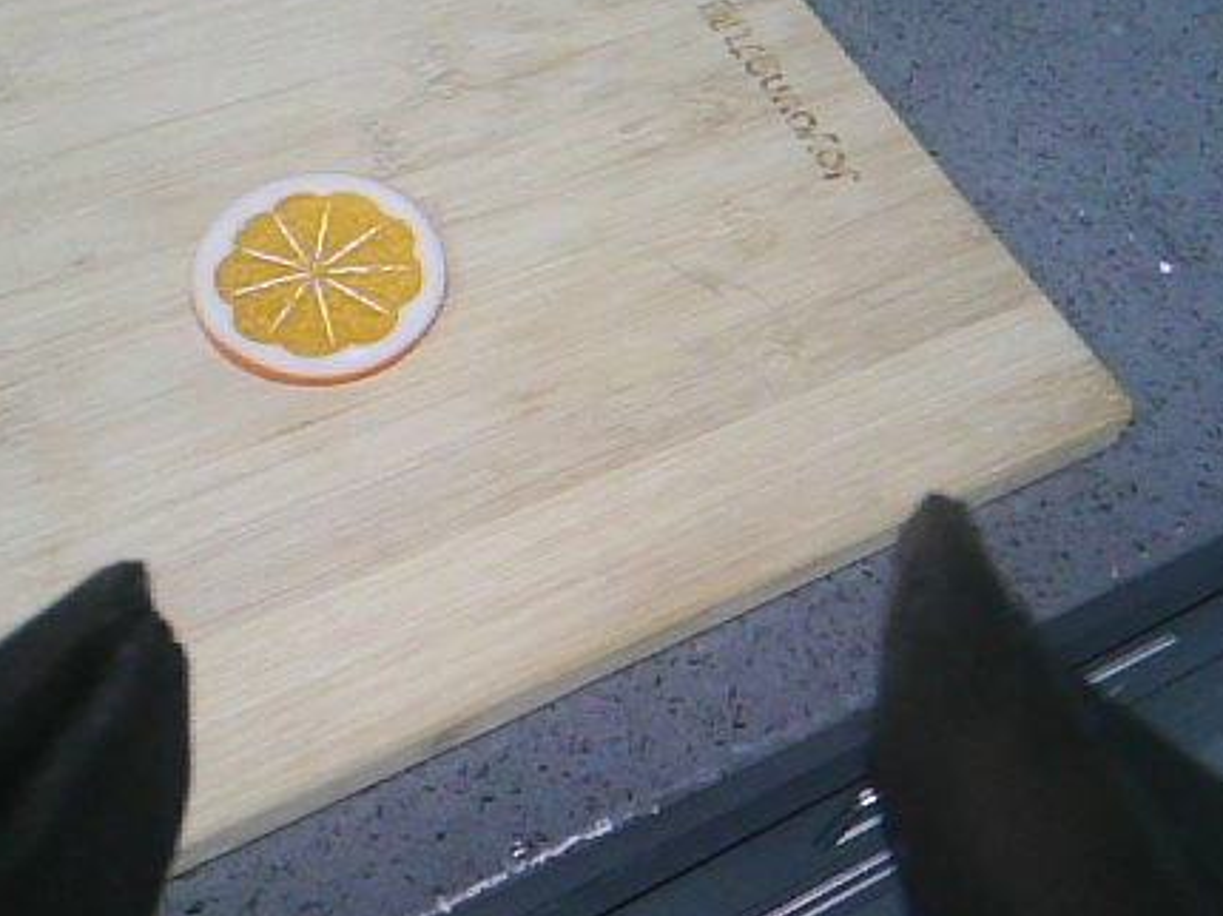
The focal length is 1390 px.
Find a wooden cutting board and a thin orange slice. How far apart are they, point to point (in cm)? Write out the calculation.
Wooden cutting board: at (735, 325), depth ≈ 32.3 cm
Thin orange slice: at (322, 265), depth ≈ 31.8 cm
Gap across the image ≈ 9.6 cm
Depth gap = 32.3 - 31.8 = 0.5 cm
Distance = sqrt(gap across the image^2 + depth gap^2) = sqrt(9.6^2 + 0.5^2) = 9.6 cm
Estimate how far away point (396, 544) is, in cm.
28.5
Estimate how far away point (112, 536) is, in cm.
28.0
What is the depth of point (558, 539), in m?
0.290
